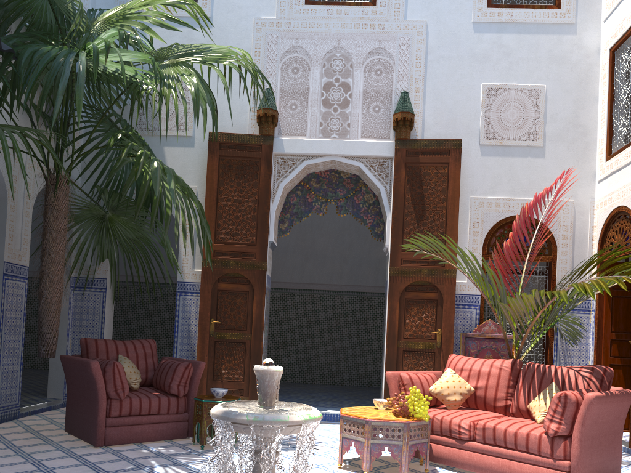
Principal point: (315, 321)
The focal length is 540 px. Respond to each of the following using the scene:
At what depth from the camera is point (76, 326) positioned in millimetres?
4928

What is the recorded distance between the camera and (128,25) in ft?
11.4

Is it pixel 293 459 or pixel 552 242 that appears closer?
pixel 293 459

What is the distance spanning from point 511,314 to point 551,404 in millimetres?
836

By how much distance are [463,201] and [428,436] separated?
2.49m

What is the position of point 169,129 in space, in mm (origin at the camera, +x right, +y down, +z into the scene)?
(-1333, -1757, 4936)

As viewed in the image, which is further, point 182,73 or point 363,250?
point 363,250

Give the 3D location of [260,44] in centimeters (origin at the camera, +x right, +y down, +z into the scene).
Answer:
(-50, -253, 492)

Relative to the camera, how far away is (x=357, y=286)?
757 cm

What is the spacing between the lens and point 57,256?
12.1 ft

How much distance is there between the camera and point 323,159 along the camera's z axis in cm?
487

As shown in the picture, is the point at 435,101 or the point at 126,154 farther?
the point at 435,101

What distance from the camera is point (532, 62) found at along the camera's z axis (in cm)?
479

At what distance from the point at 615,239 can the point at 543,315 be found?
1425 millimetres

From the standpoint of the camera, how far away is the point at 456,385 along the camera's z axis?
3.52 m

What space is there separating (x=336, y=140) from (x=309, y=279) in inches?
117

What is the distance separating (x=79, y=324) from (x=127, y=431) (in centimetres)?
191

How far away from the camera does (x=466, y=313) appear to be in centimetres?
475

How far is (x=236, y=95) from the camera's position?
16.1 feet

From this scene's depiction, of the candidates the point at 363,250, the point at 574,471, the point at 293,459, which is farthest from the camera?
the point at 363,250

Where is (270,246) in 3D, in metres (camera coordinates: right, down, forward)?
(-0.41, -0.68, 4.88)

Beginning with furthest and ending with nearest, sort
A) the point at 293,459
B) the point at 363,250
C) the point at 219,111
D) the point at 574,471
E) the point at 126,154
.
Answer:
the point at 363,250
the point at 219,111
the point at 126,154
the point at 574,471
the point at 293,459

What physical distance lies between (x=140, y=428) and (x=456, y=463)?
1.99m
